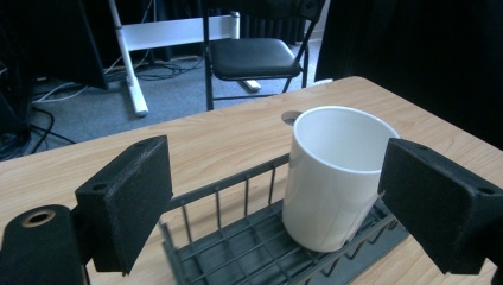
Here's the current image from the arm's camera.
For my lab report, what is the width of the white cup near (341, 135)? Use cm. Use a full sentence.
The physical width of the white cup near (341, 135) comes out to 5.8 cm.
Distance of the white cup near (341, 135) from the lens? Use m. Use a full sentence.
Measured from the camera, the white cup near (341, 135) is 0.209 m away.
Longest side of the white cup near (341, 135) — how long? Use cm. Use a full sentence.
The object referred to as the white cup near (341, 135) is roughly 11.6 cm long.
